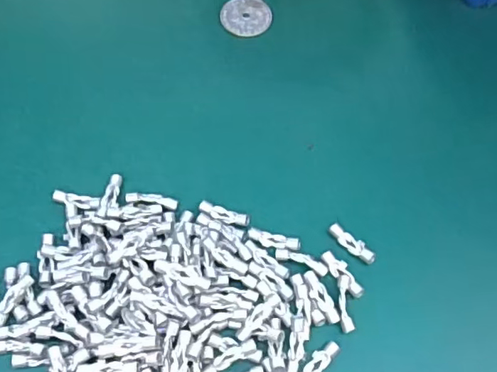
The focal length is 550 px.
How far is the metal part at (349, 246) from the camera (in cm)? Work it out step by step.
Endpoints: (328, 228), (374, 260)
Actual span ≈ 3.8 cm
Apparent span = √((374 − 328)² + (260 − 228)²) = 56 px
Distance from the camera = focal length × actual span / apparent span = 550 × 3.8 / 56 = 37.3 cm
